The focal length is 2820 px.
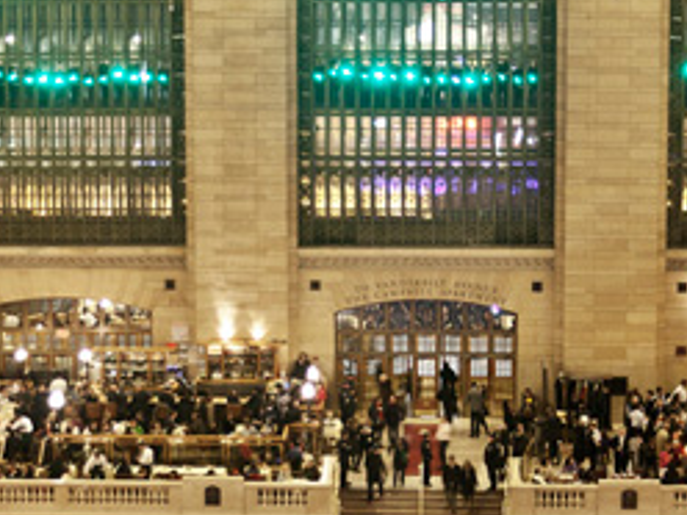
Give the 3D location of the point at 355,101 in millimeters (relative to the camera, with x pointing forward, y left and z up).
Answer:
(60651, -270, 3360)

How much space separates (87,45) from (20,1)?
1684 mm

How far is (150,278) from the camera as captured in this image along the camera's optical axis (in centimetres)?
6120

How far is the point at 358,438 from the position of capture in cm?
5657

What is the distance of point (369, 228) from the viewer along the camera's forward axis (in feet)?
200

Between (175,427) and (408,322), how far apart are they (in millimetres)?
6806

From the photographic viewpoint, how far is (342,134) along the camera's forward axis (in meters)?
60.7

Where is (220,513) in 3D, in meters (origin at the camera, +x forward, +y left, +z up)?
(53.62, 2.34, -4.87)

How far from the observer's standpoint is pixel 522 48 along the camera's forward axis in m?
60.4

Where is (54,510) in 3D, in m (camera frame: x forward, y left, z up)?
(53.65, 5.48, -4.81)

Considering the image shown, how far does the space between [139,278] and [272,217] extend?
3.29 metres

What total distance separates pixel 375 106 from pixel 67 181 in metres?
6.85

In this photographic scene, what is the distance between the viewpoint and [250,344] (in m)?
60.4

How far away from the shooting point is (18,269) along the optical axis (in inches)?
2405

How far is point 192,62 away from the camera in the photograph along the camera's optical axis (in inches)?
2361

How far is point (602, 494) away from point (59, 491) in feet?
33.9

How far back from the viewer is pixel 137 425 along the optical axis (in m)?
57.0

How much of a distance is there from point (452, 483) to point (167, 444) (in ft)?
18.8
